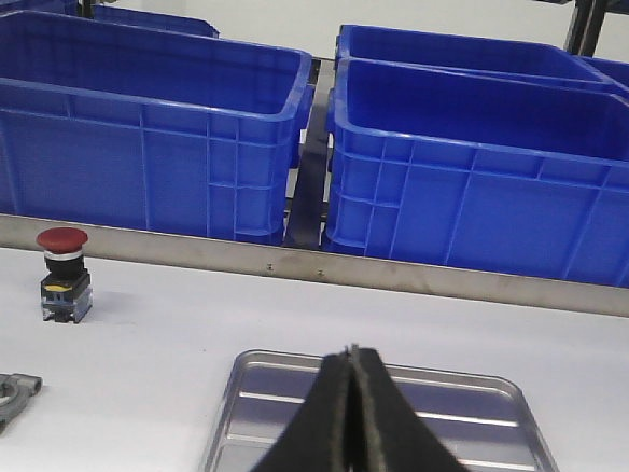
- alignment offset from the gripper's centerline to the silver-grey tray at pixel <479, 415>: Right by 10 cm / down by 20 cm
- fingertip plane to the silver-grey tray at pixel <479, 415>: 25 cm
